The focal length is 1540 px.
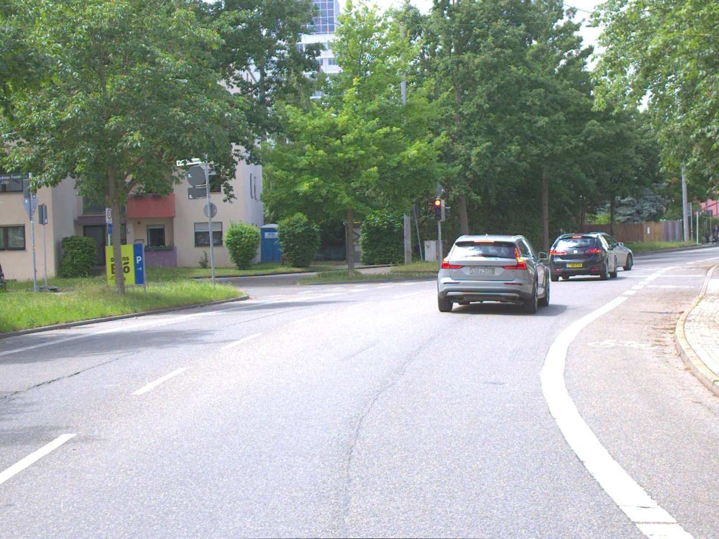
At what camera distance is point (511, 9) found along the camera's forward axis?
234 feet

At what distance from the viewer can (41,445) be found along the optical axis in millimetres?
11473

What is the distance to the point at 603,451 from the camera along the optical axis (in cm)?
1133

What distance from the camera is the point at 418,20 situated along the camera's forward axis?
75756mm

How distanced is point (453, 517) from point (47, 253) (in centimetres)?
6586

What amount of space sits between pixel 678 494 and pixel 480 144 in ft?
198

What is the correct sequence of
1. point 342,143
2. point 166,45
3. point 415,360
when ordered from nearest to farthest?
1. point 415,360
2. point 166,45
3. point 342,143

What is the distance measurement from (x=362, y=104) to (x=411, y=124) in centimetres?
304

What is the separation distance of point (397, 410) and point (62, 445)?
3.45 meters

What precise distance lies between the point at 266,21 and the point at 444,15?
47.5 feet

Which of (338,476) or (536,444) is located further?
(536,444)

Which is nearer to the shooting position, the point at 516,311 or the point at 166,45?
the point at 516,311

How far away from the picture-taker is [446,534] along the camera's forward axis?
802 centimetres

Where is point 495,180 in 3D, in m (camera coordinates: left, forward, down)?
(-6.88, 77.59, -4.47)

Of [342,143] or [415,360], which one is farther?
[342,143]

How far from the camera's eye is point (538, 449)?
446 inches

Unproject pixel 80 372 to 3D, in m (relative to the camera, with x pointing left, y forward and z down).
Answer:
(3.29, 18.16, 1.21)

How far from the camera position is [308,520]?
851cm

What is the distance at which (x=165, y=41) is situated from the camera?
38981mm

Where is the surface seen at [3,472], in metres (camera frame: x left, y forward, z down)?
(2.35, 10.15, 1.33)

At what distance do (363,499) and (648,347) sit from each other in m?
13.4

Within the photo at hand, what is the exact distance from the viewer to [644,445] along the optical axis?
38.5 feet

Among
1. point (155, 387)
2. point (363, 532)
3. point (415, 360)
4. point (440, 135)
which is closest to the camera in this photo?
point (363, 532)
